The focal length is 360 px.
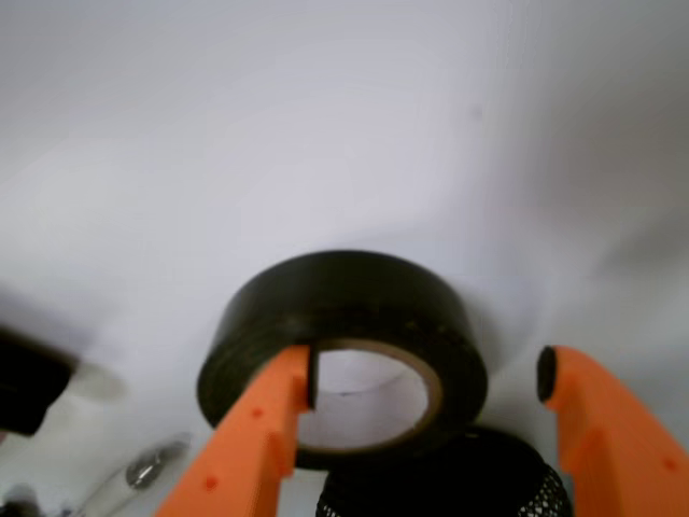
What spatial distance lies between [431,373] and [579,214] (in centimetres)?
4.5

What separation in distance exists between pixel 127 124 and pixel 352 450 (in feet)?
0.30

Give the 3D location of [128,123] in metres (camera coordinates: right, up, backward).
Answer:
(-0.039, 0.024, -0.063)

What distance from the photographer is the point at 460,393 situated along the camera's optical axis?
85 millimetres

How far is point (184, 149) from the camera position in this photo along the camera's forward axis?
65 millimetres

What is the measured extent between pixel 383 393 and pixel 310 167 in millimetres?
66

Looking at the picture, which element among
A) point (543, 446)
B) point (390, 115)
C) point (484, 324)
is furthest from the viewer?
point (543, 446)

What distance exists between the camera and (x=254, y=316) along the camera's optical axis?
71 millimetres

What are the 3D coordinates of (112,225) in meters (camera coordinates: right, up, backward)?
(-0.049, 0.008, -0.074)

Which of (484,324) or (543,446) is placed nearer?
(484,324)

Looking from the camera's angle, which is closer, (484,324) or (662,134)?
(662,134)

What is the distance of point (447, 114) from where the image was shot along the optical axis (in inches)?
2.50

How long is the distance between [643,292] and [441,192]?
0.193 feet

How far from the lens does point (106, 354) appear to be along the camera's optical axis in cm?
9.5

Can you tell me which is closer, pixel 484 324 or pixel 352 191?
pixel 352 191

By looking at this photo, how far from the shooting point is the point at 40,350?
94mm

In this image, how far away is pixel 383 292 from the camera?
0.239 ft

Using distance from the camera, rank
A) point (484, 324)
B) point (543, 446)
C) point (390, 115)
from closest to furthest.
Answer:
1. point (390, 115)
2. point (484, 324)
3. point (543, 446)

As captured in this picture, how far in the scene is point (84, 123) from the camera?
62 millimetres

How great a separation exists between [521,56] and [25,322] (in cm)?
12.0

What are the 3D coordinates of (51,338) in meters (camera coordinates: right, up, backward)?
(-0.076, -0.018, -0.091)

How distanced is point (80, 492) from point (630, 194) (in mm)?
204

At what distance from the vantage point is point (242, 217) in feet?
0.24
